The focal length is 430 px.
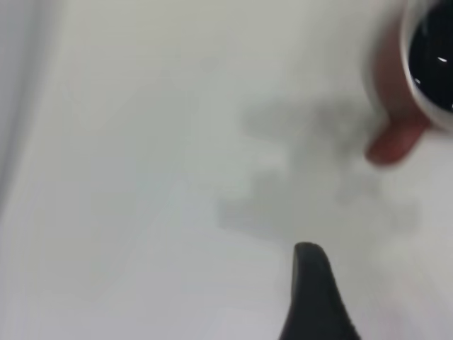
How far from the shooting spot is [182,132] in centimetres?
32.5

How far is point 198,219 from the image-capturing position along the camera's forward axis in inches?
13.16

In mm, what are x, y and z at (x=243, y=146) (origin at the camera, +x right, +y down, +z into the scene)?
(9, -21, 320)

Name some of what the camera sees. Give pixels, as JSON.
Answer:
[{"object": "cup", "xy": [396, 78]}]

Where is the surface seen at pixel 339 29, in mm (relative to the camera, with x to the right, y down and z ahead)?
(74, -100, 300)

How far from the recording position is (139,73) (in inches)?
12.79

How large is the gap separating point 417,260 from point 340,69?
0.148m

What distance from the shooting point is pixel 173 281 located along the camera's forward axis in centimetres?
34.3

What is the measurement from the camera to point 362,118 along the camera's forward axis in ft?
0.998

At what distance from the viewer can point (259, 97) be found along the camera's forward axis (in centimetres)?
31.2

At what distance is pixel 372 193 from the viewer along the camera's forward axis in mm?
314

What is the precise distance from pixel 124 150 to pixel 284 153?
122 mm

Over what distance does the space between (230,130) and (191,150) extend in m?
0.034

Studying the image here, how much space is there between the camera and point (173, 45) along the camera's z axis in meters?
0.318

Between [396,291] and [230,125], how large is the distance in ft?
0.568
